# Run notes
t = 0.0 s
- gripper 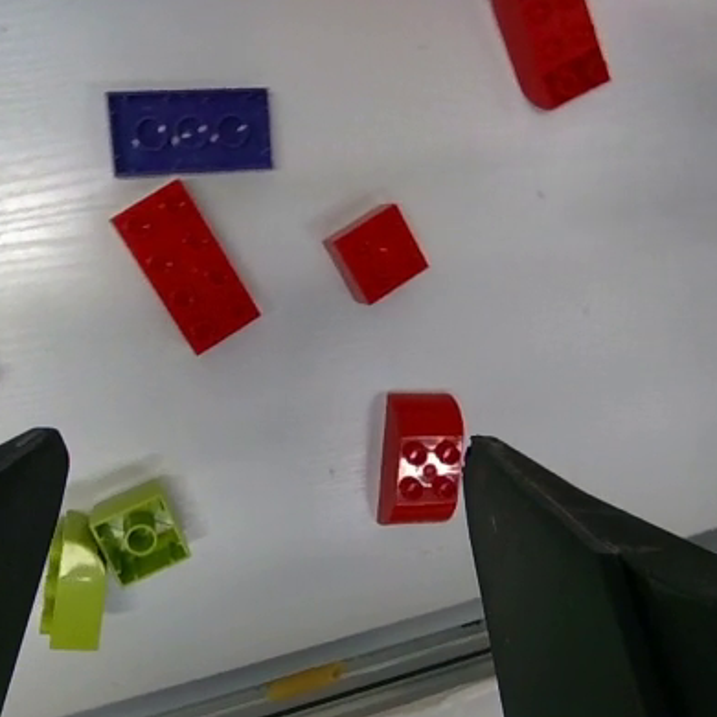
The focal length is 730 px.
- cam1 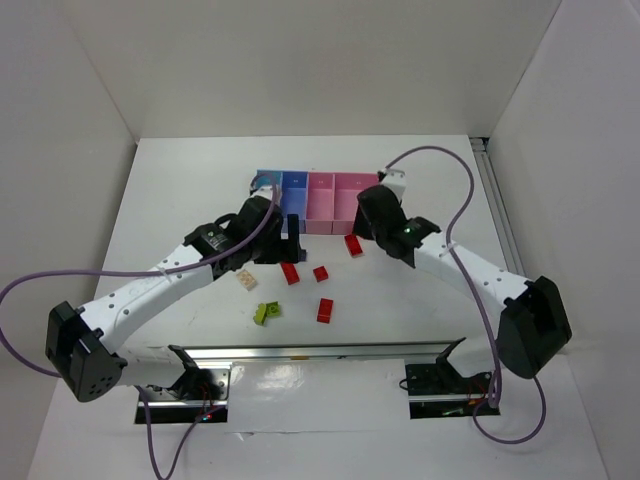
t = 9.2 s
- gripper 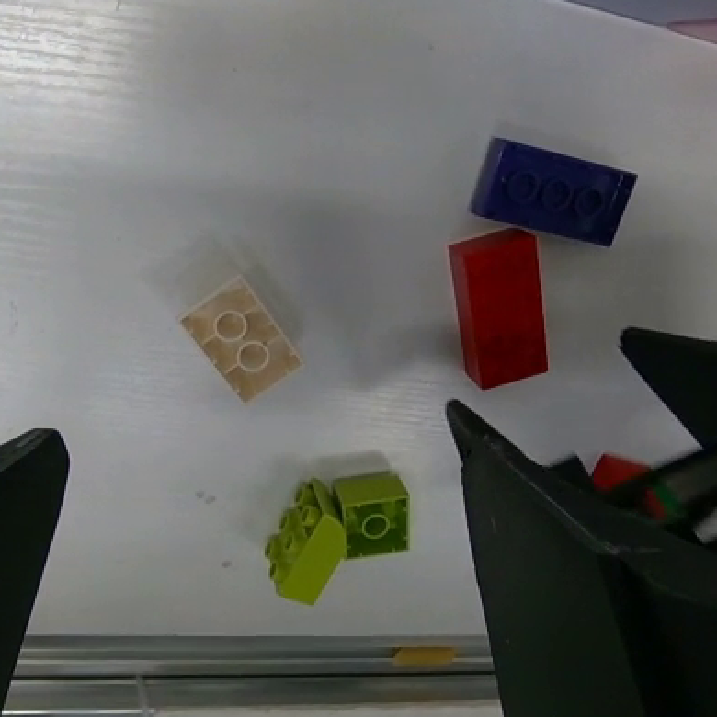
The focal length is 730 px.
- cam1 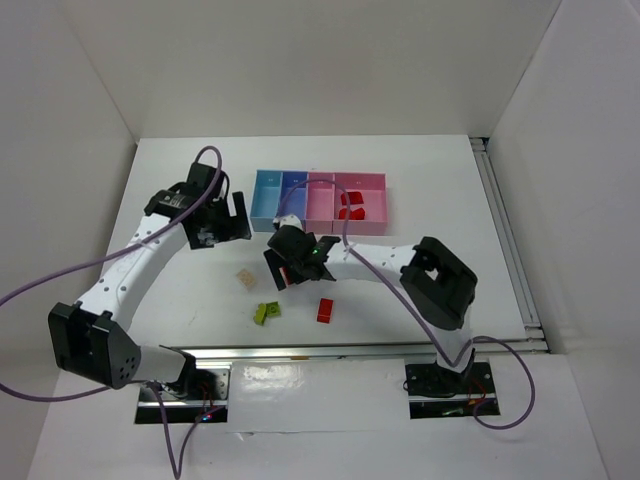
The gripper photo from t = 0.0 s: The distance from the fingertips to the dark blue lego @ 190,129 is 18 centimetres.
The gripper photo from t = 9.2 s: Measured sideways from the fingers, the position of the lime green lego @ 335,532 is 3 centimetres right.
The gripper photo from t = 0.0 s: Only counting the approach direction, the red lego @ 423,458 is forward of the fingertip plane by 9 centimetres.
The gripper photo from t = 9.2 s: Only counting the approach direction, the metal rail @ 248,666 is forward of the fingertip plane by 4 centimetres.
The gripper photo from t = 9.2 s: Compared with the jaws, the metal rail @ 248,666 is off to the left.
